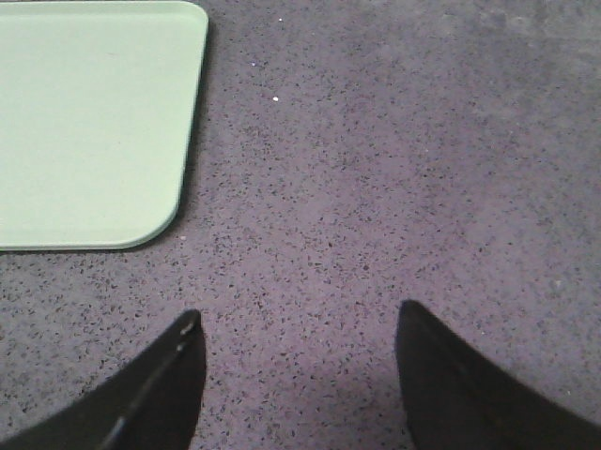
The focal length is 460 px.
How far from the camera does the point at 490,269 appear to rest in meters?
0.285

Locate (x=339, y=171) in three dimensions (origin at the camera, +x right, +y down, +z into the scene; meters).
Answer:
(0.030, -0.031, 0.332)

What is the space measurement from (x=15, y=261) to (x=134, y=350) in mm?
103

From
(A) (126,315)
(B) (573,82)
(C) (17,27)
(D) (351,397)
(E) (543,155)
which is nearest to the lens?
(D) (351,397)

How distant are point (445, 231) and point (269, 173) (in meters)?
0.127

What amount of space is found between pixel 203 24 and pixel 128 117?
0.403 ft

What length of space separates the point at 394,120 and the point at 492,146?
7.4 cm

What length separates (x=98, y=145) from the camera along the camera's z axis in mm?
345

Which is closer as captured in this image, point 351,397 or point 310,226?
point 351,397

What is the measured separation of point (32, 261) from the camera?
0.955ft

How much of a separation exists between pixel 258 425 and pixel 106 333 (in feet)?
0.331

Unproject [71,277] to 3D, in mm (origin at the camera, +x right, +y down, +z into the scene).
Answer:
(-138, 39, 284)

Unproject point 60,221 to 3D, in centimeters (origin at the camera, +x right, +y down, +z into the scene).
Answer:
(-15.5, 0.5, 30.5)

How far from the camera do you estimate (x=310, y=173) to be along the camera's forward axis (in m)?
0.330

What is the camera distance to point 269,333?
26.2 centimetres

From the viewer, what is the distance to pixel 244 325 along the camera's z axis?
0.870 ft

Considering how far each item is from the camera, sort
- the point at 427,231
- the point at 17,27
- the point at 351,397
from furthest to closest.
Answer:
1. the point at 17,27
2. the point at 427,231
3. the point at 351,397

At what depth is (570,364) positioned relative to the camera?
0.251 m

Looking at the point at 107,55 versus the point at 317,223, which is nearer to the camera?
the point at 317,223

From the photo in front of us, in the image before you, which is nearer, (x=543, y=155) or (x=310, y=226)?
(x=310, y=226)

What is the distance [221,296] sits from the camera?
276 millimetres

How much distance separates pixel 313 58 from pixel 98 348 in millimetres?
286

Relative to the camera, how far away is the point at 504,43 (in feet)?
1.360
